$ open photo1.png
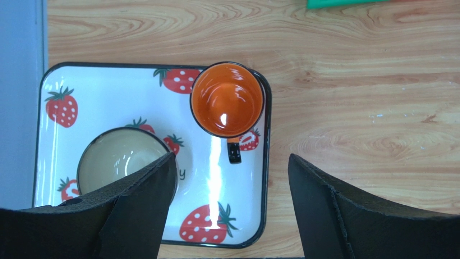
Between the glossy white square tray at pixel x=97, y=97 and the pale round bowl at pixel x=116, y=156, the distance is 115 millimetres.
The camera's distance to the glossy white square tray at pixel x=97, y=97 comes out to 366 millimetres.
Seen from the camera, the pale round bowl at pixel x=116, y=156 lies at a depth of 317 millimetres.
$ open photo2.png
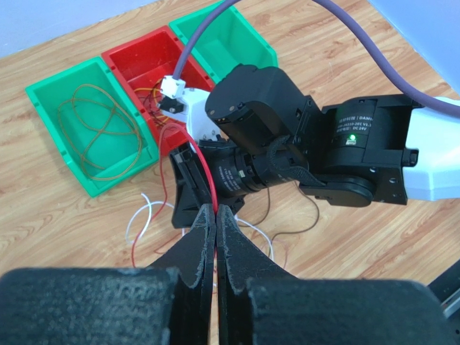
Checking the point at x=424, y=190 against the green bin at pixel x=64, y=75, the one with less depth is the point at x=424, y=190.
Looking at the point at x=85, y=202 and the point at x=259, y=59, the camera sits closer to the point at x=85, y=202.
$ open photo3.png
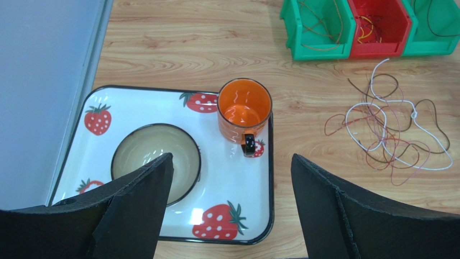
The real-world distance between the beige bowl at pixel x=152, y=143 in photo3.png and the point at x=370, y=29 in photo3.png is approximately 567 millimetres.
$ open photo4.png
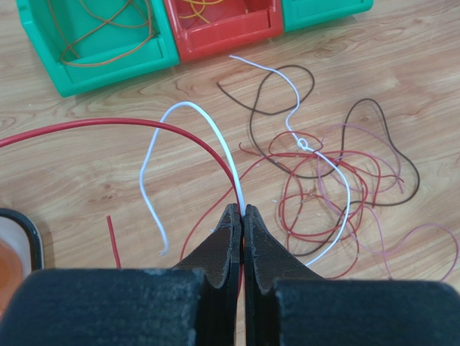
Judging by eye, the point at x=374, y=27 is 390 millimetres from the camera.
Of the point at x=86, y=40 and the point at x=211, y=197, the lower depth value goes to the point at x=211, y=197.
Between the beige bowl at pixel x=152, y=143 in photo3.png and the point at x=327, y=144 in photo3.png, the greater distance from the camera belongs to the point at x=327, y=144 in photo3.png.
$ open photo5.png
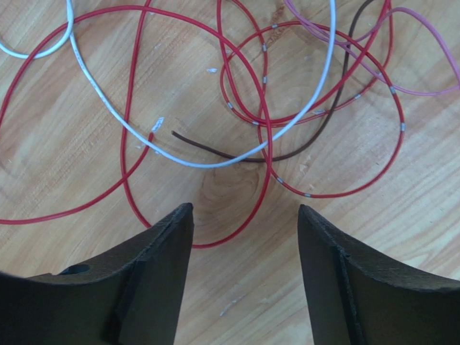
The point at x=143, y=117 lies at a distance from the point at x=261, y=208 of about 75 millimetres.
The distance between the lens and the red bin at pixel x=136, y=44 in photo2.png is 489 millimetres.
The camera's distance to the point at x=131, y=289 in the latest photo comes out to 71 millimetres.
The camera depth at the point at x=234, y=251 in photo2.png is 89 millimetres.
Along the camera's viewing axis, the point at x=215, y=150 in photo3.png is 425 millimetres out.
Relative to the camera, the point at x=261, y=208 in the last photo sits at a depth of 156 millimetres.
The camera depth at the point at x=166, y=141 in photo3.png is 375 millimetres.
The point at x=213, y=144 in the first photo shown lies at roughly 358 millimetres from the camera.
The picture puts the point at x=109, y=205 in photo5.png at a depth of 167 millimetres.
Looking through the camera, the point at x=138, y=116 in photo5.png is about 159 millimetres away.
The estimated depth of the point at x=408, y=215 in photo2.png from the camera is 521 millimetres.
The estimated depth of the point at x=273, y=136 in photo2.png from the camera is 254 millimetres.
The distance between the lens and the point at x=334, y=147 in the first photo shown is 354 millimetres.
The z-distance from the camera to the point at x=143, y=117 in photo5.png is 159 millimetres.
